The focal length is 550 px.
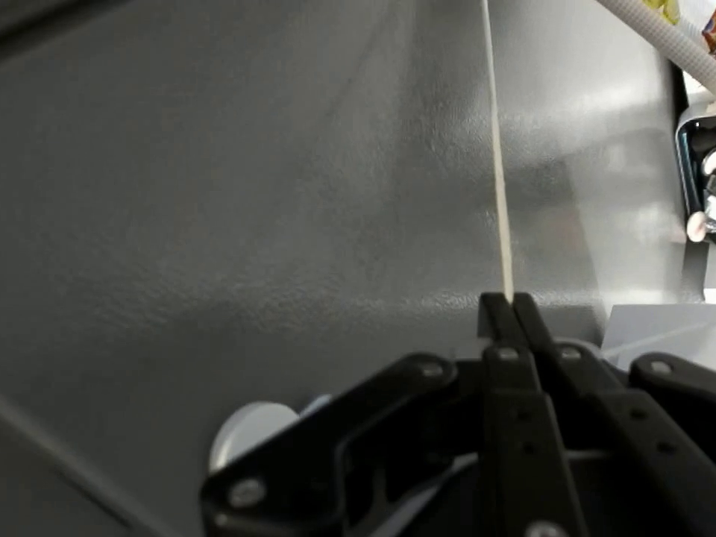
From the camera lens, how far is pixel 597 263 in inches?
18.12

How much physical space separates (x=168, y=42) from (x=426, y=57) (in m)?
0.141

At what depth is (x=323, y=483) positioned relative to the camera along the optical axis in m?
0.089

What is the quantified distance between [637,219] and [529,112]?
30.0 centimetres

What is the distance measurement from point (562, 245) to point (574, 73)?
0.489 ft

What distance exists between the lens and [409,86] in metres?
0.259

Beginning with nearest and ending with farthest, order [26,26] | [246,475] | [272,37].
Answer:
1. [246,475]
2. [26,26]
3. [272,37]

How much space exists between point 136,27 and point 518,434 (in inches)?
6.00

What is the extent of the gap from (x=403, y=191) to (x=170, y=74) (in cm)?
11.4

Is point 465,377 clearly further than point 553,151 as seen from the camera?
No

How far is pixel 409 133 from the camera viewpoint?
0.844ft

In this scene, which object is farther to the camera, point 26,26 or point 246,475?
point 26,26

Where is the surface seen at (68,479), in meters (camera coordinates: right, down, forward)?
(-0.074, 0.055, 0.149)

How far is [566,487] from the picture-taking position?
0.075 meters

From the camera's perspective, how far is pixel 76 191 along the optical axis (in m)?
0.149

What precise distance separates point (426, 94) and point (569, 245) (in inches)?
7.98

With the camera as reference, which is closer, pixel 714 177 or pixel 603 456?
pixel 603 456

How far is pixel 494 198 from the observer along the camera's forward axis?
1.041 ft

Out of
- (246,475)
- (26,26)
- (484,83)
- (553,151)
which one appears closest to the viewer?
(246,475)

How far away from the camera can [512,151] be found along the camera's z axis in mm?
337

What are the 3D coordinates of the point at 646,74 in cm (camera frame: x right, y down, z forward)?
(35.8, -24.1, 65.3)

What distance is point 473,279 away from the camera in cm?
29.6

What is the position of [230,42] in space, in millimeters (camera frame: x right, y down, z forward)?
(-42, -76, 187)
